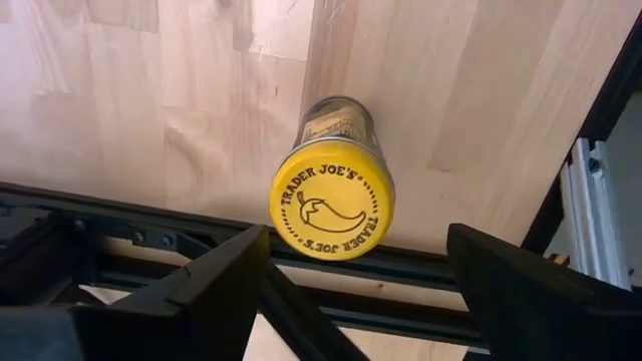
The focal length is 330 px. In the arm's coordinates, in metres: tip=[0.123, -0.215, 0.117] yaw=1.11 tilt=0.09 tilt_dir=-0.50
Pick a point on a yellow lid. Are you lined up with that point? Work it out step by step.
Yellow lid: at (333, 194)
Spot straight below the gripper: (350, 215)
Error right in the picture ≈ -0.007 m
Error up in the picture ≈ 0.009 m
Picture right, in the arm's axes = (cos(yaw), sin(yaw)) = (cos(1.11), sin(1.11)) = (0.445, 0.896)
Picture up, in the arm's axes = (-sin(yaw), cos(yaw)) = (-0.896, 0.445)
Move = error right × picture right + error up × picture up = -0.007 × (0.445, 0.896) + 0.009 × (-0.896, 0.445) = (-0.011, -0.002) m
Goal = tip + move = (0.123, -0.215) + (-0.011, -0.002) = (0.112, -0.217) m
Distance to move = √((-0.011)² + (-0.002)²) = 0.011 m
Lined up (within 0.02 m)? 0.011 < 0.02, so yes
